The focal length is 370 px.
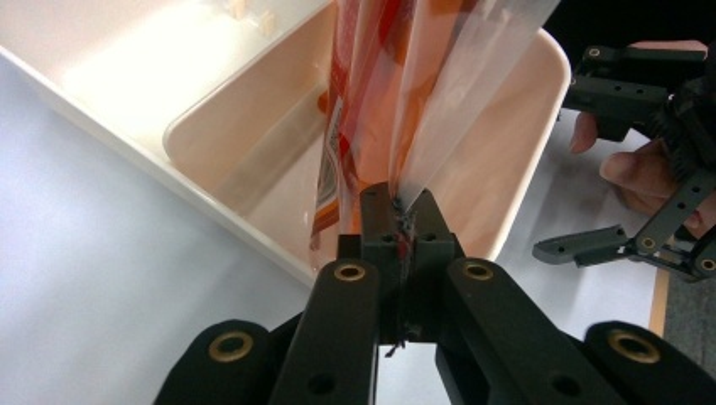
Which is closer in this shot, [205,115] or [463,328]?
[463,328]

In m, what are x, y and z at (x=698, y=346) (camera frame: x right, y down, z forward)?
(1.021, 0.433, 1.086)

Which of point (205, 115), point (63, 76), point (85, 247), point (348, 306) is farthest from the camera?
point (63, 76)

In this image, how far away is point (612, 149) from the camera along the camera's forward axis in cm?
28.3

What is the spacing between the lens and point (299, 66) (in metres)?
0.207

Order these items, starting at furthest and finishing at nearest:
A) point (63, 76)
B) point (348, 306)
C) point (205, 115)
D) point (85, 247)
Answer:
point (63, 76), point (85, 247), point (205, 115), point (348, 306)

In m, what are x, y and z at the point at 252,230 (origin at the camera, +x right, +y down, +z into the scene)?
(-0.040, 0.011, 0.142)

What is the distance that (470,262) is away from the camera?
7.7 cm

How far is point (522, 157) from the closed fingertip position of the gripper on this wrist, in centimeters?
6.8

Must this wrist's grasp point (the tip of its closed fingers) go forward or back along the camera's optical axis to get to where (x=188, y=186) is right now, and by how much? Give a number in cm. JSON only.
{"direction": "forward", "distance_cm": 3.1}

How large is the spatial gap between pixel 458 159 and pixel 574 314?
114 mm

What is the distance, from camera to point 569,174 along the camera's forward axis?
26.2 centimetres

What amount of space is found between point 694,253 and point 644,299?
7.9 cm

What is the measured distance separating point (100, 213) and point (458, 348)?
0.610 ft

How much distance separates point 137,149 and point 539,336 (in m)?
0.151

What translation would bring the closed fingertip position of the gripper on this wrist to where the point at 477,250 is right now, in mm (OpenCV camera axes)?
(30, 10, 10)

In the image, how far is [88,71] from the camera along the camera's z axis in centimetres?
20.7

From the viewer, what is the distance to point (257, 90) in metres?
0.181

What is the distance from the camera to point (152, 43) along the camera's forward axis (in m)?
0.227

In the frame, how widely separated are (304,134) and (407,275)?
0.521 ft

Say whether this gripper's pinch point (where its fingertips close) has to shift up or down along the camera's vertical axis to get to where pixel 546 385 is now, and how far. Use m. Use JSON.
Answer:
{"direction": "down", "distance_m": 0.017}

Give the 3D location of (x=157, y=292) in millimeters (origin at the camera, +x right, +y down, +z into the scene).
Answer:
(-94, 43, 172)

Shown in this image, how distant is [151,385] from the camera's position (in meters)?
0.156

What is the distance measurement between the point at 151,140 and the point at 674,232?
0.268 meters

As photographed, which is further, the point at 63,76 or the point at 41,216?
the point at 63,76

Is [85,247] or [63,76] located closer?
[85,247]

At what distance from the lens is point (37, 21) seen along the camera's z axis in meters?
0.176
